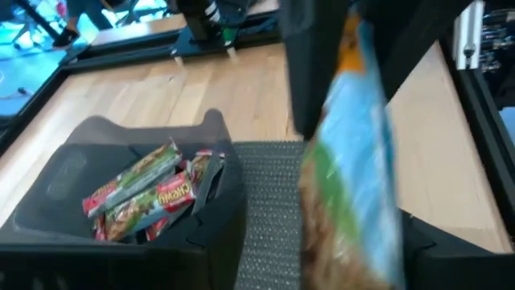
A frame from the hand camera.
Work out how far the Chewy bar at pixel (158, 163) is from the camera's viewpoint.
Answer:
Roughly 28.6 centimeters from the viewpoint.
